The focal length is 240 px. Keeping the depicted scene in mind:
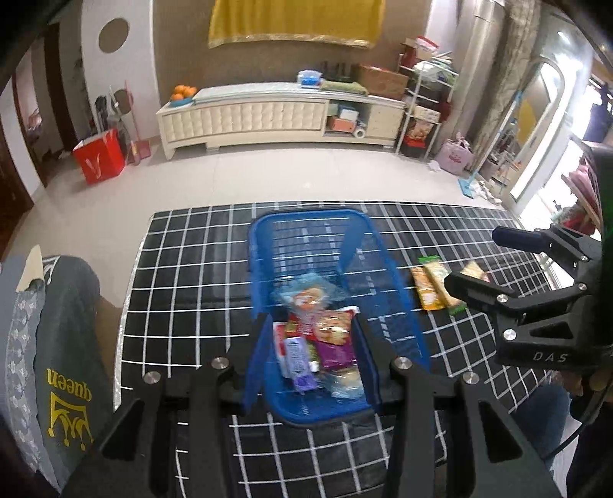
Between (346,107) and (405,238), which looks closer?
(405,238)

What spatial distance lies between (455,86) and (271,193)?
1.527 metres

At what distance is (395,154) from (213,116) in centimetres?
125.4

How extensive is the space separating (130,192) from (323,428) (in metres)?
1.494

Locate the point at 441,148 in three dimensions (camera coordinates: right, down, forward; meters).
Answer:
(1.007, -0.825, 1.443)

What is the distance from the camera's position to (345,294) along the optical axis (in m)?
0.361

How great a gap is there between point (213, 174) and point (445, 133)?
164.9 cm

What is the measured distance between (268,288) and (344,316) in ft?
0.410

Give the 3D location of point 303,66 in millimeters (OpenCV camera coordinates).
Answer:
(-39, -1270, 1182)

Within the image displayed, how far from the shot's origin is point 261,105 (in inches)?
44.79

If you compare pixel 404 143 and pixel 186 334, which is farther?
pixel 404 143

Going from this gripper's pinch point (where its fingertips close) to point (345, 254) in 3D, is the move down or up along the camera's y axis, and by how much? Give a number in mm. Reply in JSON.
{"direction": "up", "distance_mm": 39}

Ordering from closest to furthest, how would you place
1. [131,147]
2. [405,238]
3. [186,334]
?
[186,334] → [405,238] → [131,147]

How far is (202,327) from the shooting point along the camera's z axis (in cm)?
31.2

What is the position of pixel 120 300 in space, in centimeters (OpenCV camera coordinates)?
(-75.4, 17.1, 70.2)

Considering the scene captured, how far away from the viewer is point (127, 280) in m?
0.755

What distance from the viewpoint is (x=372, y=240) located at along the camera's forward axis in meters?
0.304

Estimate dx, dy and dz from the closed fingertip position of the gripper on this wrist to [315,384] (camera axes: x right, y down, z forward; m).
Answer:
(0.008, 0.126, 0.135)

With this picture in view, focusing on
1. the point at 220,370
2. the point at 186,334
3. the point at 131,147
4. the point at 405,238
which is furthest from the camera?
the point at 131,147

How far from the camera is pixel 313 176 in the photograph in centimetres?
121.5

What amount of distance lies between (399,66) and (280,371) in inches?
75.16

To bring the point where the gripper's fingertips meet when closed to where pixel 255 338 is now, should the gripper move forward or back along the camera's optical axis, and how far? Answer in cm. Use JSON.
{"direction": "back", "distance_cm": 3.7}

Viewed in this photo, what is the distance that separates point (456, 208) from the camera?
1.835 feet

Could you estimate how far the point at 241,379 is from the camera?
72 millimetres

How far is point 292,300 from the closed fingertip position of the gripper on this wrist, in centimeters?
18.8

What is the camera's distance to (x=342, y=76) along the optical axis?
1.256m

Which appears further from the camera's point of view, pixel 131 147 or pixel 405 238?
pixel 131 147
